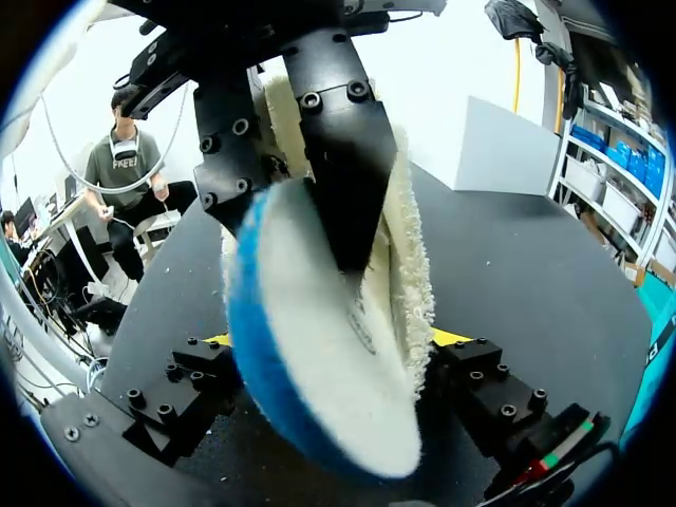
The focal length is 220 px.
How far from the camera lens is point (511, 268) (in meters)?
0.155

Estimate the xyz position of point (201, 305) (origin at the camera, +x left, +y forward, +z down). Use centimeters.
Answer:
(9.6, 13.0, 3.8)

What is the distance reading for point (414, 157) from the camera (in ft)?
1.208

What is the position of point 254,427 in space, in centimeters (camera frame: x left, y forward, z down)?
(4.0, 7.4, 8.2)

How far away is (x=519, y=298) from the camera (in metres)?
0.129

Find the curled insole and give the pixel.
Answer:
[318, 350]

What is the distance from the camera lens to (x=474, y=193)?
10.90 inches

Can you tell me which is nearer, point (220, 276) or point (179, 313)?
point (179, 313)

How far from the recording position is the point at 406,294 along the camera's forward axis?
0.075m

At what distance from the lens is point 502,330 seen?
0.365ft

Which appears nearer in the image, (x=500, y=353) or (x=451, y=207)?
(x=500, y=353)

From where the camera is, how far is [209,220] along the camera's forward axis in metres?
0.223

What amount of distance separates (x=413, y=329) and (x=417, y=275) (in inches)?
0.77

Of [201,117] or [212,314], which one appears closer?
[201,117]

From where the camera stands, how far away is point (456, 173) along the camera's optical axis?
0.266 m

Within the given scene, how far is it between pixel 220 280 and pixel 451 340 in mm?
155

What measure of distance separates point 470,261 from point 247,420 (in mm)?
191

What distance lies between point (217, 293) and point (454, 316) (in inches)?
6.37
